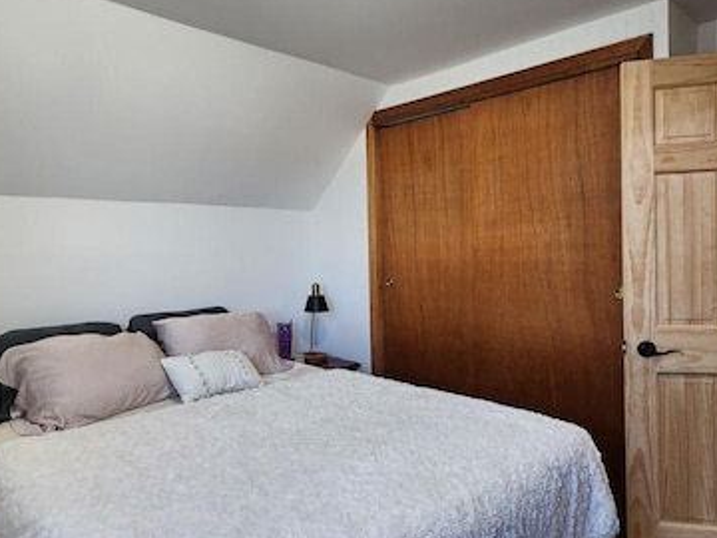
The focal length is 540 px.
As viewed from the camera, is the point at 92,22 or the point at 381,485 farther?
the point at 92,22

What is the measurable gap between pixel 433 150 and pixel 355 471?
222 cm

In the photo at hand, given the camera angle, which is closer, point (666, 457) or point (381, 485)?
point (381, 485)

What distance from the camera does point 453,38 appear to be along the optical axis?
274 centimetres

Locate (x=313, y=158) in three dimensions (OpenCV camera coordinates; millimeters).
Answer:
(-311, -743, 3600)

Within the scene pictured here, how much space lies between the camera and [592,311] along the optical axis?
273 centimetres

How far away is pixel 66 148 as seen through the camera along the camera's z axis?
256 cm

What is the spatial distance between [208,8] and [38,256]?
4.95 ft

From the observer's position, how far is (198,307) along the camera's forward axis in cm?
329

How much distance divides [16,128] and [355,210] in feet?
6.82

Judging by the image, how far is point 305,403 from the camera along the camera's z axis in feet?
7.34

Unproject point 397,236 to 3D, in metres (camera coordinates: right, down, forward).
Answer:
(0.24, -0.22, 3.54)

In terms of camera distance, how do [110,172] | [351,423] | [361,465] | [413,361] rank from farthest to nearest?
[413,361] > [110,172] > [351,423] > [361,465]

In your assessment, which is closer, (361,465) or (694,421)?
(361,465)

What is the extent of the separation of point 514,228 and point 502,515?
70.7 inches

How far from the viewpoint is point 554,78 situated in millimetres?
2774

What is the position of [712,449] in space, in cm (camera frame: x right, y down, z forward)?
(145, 74, 235)

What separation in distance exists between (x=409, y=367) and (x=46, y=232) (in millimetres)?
2263

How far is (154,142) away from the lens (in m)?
2.81

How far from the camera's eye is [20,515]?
1.36 meters

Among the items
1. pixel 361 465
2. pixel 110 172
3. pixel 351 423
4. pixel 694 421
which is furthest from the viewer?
pixel 110 172

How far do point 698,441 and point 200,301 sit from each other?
263 cm

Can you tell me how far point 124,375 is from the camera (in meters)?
2.30
